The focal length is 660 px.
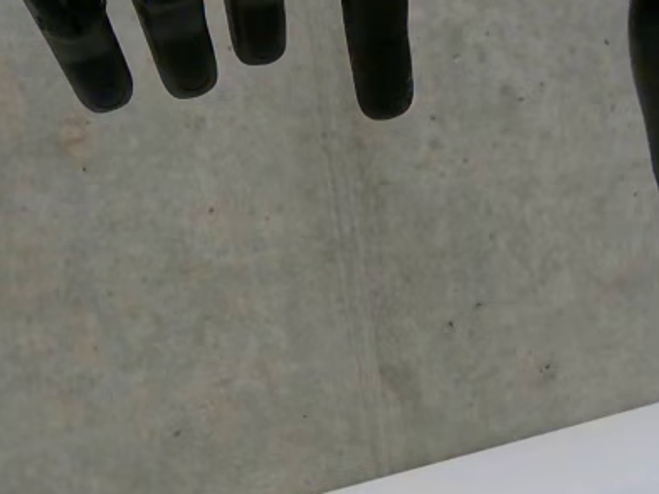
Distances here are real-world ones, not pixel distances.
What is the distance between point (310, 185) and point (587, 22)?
378 mm

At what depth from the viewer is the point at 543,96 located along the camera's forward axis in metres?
0.74

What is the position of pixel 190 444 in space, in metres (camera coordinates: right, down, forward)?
(-0.141, 0.203, 0.680)

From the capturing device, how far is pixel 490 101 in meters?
0.73

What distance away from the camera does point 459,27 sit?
28.31 inches

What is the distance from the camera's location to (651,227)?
779mm

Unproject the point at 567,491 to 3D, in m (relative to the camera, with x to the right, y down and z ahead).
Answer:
(0.230, 0.238, 0.614)

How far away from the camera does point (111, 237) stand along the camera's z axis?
65.8cm

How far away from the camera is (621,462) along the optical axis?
64.9cm

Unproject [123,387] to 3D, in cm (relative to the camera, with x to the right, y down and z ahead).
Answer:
(-20.3, 13.9, 66.5)

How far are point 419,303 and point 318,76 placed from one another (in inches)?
10.41

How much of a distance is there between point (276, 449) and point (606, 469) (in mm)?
342

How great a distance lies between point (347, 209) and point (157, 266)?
0.20m

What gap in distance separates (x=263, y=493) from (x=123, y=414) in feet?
0.55

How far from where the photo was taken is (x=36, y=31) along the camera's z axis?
0.64m

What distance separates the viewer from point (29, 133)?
2.099 feet

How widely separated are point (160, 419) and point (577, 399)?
47.8 cm

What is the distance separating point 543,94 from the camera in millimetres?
742
